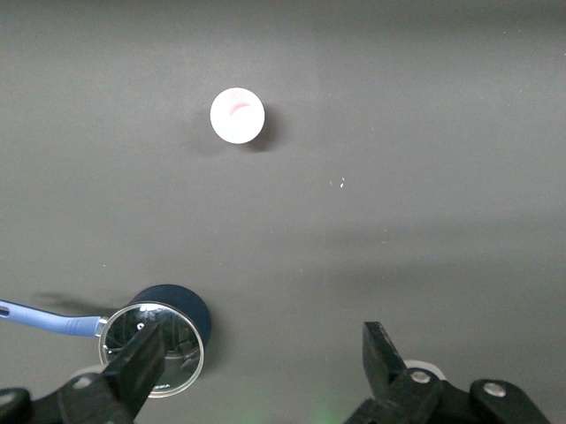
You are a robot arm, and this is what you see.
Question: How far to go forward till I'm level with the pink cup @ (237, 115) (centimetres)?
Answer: Around 34.5 centimetres

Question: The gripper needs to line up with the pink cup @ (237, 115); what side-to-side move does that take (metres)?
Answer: 0.060 metres to the left

